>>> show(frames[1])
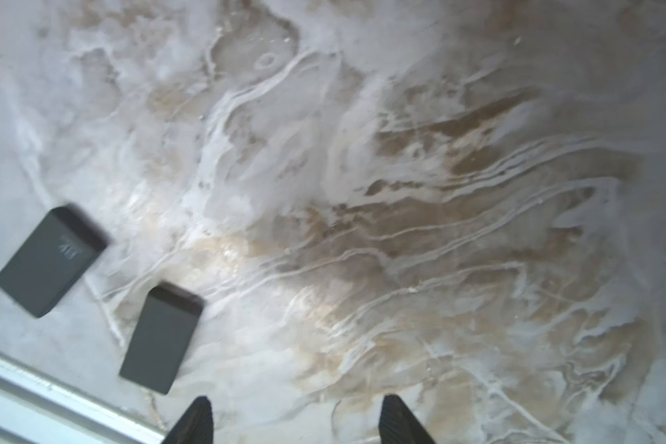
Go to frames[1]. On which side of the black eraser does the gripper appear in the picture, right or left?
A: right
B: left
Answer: A
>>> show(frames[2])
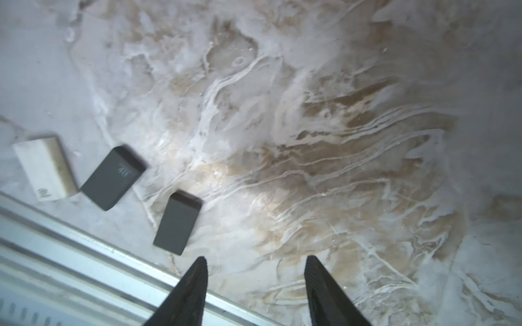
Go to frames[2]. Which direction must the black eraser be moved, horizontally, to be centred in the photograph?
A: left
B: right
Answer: B
